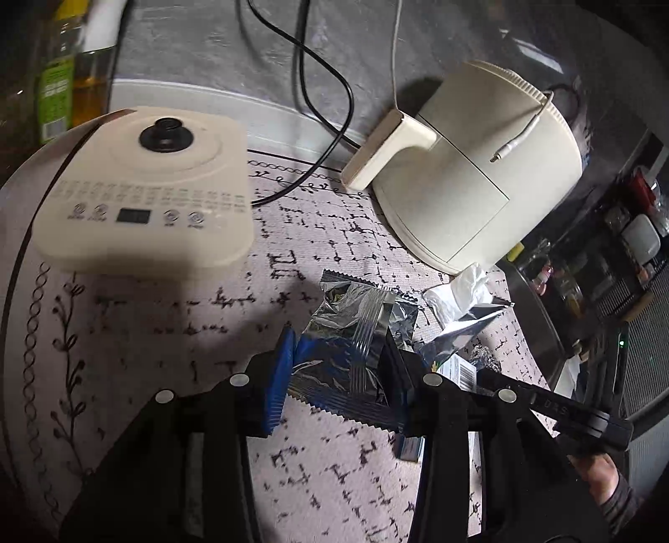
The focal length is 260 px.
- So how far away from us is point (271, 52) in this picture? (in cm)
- 22.6 cm.
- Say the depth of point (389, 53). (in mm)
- 259 mm.
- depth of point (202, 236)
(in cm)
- 14.5 cm.
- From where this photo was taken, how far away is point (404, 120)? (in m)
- 0.226 m.
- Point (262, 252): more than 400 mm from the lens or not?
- Nope.
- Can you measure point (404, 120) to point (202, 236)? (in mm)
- 220 mm.
